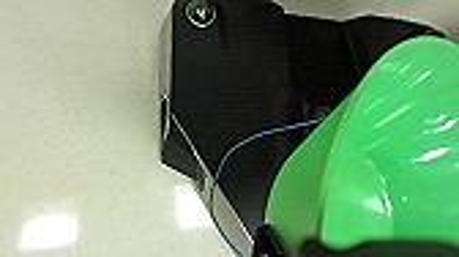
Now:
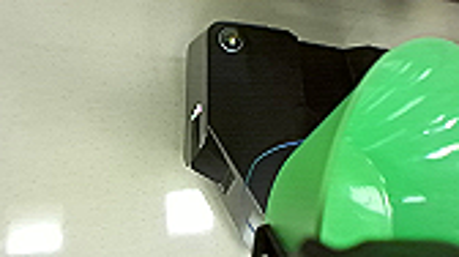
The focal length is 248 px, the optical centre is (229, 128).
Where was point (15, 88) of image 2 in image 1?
out of view
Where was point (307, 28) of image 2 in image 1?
[305, 4]
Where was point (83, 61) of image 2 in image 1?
[55, 50]
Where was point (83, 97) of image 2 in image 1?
[56, 88]
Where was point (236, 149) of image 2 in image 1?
[204, 141]
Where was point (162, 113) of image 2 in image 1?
[143, 103]
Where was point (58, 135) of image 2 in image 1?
[31, 130]
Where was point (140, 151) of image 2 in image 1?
[120, 145]
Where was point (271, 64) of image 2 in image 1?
[250, 39]
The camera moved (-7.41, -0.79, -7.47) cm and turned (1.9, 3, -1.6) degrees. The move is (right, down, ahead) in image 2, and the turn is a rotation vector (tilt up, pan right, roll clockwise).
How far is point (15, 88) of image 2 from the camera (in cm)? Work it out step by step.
In image 1: out of view, so can't triangulate
Depth by eye: about 70.0 cm
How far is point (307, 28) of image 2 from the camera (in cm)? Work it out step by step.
In image 1: (305, 4)
Lens distortion: small
Corrected for the turn = (305, 4) rotated by (-1.9, -3, 1.6) degrees = (293, 18)
Disparity in x = 293 - 307 = -14 px
Pixels from centre = 293 - 229 = 64 px
Depth = (focal length * move right - pixels from centre * move ahead) / disparity = (248 * (-7.41) - 64 * (-7.47)) / (-14) = (-1837.68 - (-478.08)) / (-14) = -1359.6 / (-14) = 97.1 cm
